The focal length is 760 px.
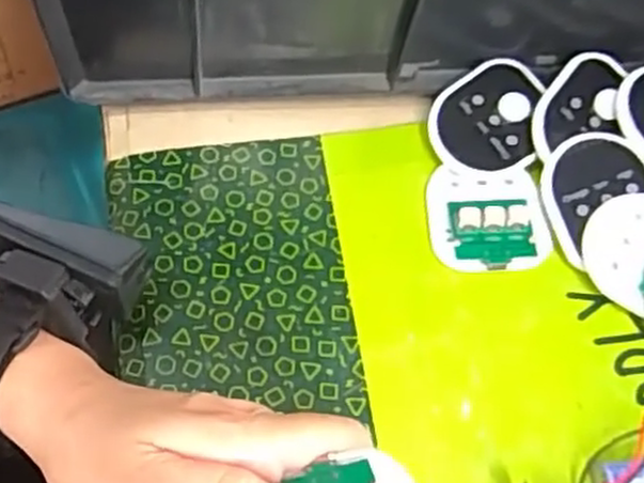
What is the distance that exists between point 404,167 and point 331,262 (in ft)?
0.20

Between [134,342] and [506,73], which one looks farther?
[506,73]

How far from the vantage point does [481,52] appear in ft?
1.29

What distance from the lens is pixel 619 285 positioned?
1.151ft

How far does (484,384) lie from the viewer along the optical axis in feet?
1.09

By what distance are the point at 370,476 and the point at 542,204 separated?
0.576ft

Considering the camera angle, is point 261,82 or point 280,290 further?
point 261,82

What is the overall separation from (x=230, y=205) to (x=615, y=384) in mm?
179

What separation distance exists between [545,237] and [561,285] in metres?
0.02

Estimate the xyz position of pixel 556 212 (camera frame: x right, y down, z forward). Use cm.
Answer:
(9.8, -1.1, 36.1)

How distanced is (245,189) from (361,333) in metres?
0.09

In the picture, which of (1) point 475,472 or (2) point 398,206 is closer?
(1) point 475,472

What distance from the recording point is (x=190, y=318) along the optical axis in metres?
0.33

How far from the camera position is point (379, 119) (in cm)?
39.0

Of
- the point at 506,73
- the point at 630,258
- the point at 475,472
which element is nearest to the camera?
the point at 475,472

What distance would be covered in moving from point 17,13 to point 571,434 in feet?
1.68

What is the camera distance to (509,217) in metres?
0.36

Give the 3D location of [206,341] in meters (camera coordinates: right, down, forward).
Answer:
(-0.050, 0.043, 0.325)

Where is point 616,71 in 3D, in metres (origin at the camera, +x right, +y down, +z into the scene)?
(0.128, -0.075, 0.388)

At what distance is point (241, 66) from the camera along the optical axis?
387mm

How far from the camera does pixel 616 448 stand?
1.038 feet

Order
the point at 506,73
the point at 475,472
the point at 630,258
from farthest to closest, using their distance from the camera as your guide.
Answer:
1. the point at 506,73
2. the point at 630,258
3. the point at 475,472

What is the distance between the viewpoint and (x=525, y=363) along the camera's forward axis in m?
0.34
